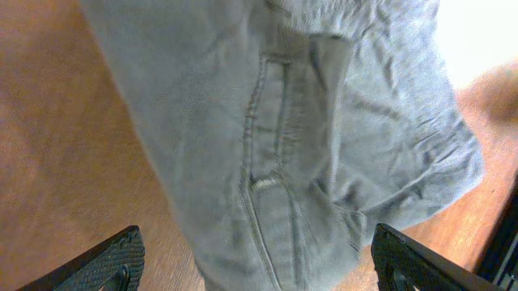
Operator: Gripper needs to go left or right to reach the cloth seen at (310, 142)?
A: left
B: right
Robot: B
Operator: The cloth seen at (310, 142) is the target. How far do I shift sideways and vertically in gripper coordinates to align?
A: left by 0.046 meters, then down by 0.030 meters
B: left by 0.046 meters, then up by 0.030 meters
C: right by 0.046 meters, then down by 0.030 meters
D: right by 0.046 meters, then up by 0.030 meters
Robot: C
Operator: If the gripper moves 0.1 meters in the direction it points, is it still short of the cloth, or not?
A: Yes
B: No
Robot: A
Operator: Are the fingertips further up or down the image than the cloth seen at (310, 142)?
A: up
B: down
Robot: B
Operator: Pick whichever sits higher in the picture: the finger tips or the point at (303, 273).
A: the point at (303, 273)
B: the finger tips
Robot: B
